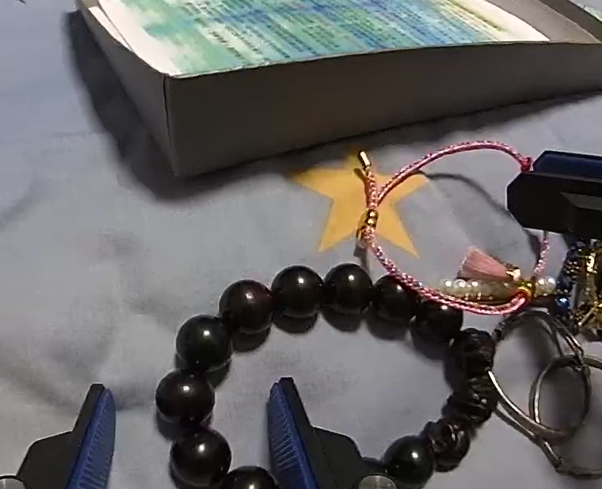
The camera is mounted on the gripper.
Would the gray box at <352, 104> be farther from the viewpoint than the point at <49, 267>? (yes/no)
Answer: yes
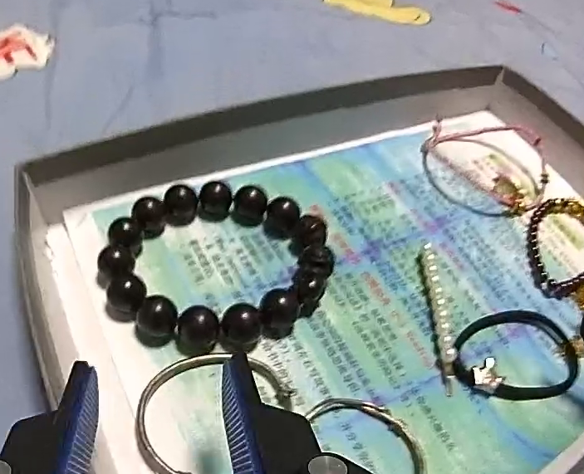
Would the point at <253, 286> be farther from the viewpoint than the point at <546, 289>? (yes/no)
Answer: no
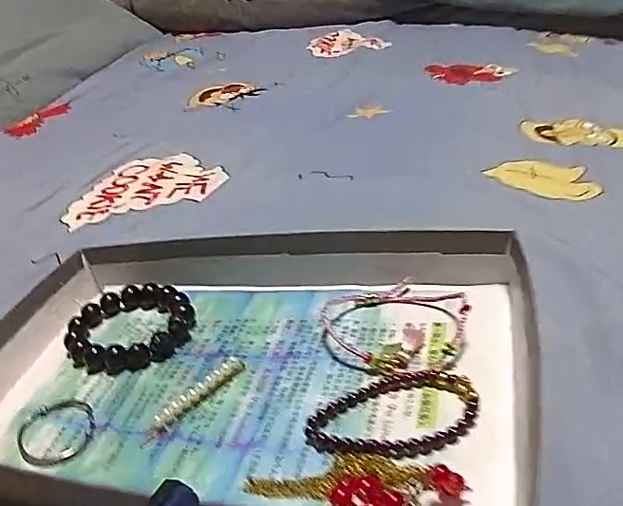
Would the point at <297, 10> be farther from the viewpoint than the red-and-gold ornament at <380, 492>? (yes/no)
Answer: yes
